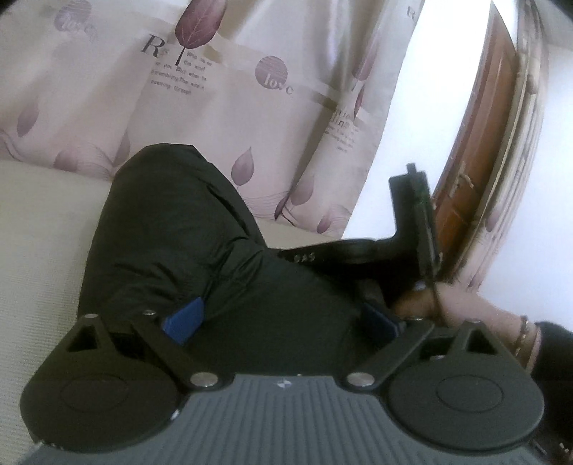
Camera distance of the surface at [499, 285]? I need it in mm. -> 1294 millimeters
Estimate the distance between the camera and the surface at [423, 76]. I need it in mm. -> 697 millimeters
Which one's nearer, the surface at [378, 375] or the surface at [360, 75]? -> The surface at [378, 375]
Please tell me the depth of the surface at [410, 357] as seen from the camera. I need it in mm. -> 69 millimeters
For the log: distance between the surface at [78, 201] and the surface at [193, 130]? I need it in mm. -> 259 millimeters
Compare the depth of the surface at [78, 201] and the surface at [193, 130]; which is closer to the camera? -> The surface at [78, 201]
